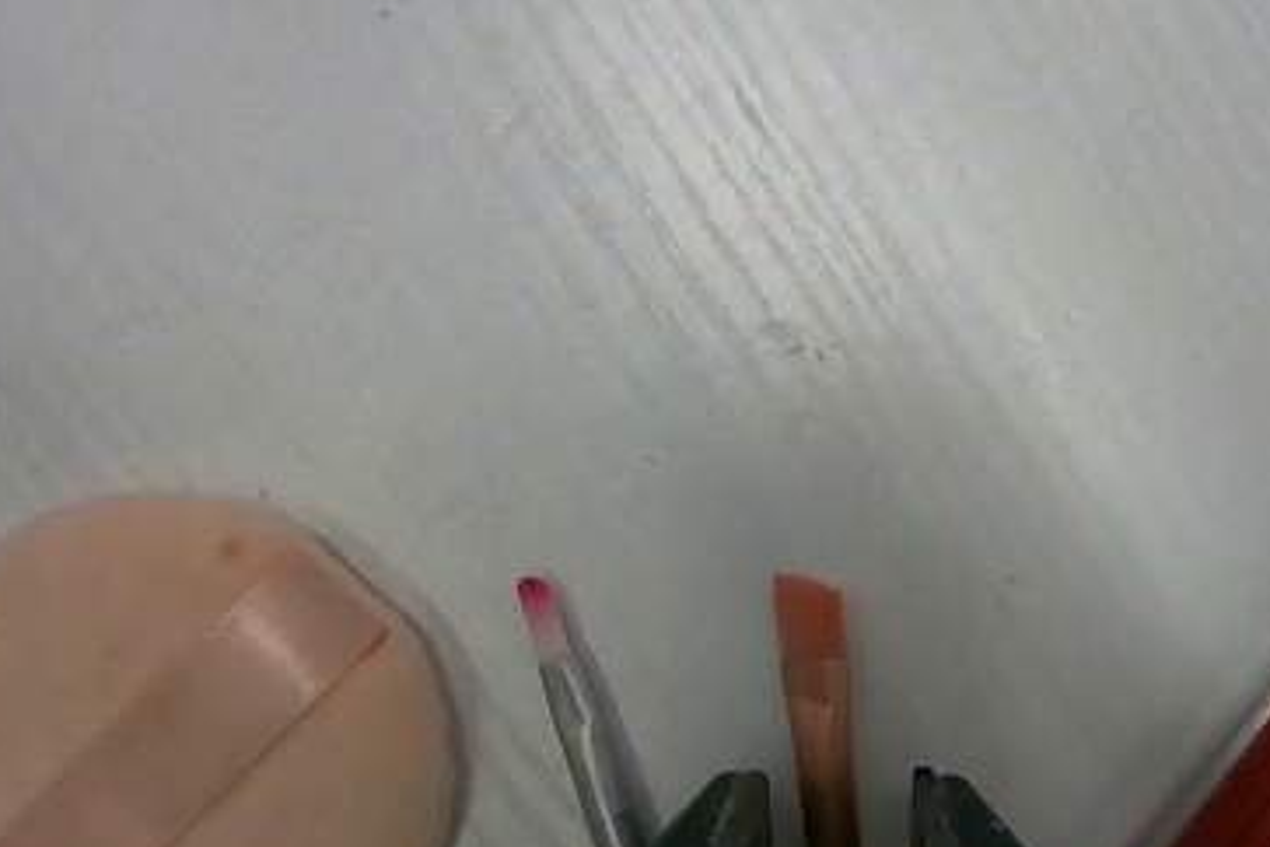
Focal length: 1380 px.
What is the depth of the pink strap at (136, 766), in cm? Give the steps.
Actual size ~ 1.3 cm
Edge pixels: (101, 730), (192, 823)
Apparent size = sqrt((192 - 101)**2 + (823 - 730)**2) = 130 px
Depth = focal length * actual size / apparent size = 1380 * 1.3 / 130 = 13.8 cm
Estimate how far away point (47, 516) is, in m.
0.139
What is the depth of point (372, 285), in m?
0.143
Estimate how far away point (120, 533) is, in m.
0.137
